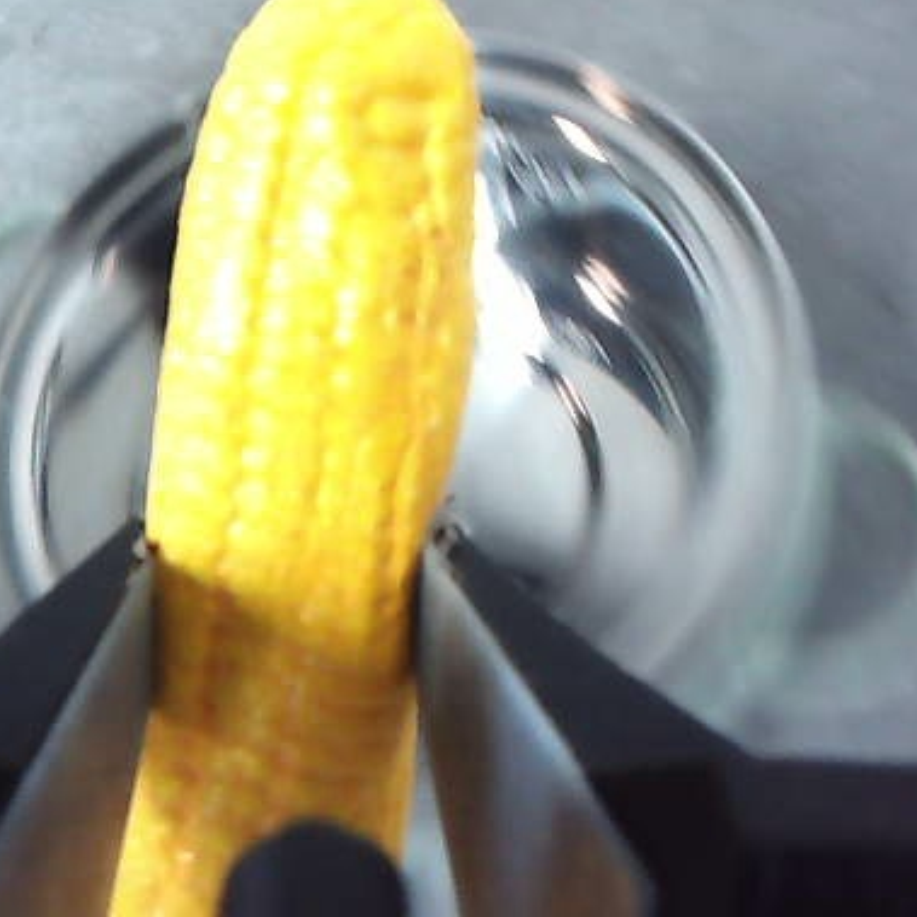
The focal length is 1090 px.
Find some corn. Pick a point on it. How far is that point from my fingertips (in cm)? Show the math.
Where the fingertips would meet: pixel (299, 543), depth ≈ 13.4 cm
Corn: pixel (320, 310), depth ≈ 11.2 cm
Ahead = object depth - fingertip depth = 11.2 - 13.4 = -2.2 cm
Right of the fingertips ≈ 0.2 cm
Down from the fingertips ≈ -2.8 cm
Distance = √(ahead² + right² + down²) = √((-2.2)² + 0.2² + (-2.8)²) = 3.6 cm
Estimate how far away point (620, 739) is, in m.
0.083
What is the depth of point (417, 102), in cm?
11.5
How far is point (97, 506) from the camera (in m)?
0.359
